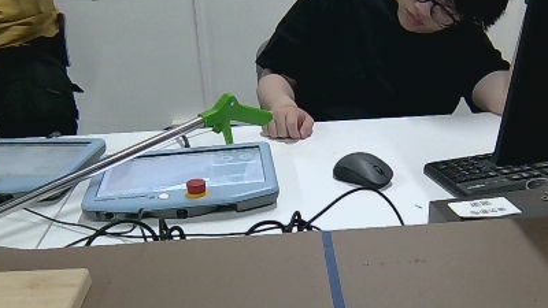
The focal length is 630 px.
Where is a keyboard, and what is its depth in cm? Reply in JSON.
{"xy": [465, 175], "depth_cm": 101.8}
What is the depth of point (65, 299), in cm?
55.2
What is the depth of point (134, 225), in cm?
92.7
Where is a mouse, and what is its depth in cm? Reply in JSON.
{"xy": [360, 169], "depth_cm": 103.7}
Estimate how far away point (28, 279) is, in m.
0.580
